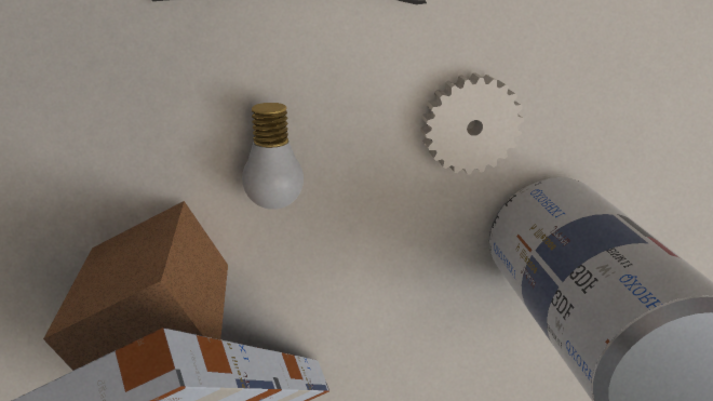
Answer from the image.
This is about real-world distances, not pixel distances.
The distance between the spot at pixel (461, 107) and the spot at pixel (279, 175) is 95 mm.
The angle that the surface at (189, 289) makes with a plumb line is 0°.
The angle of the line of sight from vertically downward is 26°.
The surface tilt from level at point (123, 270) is 90°.
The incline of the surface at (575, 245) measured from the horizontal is 90°.
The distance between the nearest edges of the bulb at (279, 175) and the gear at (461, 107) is 63 mm.
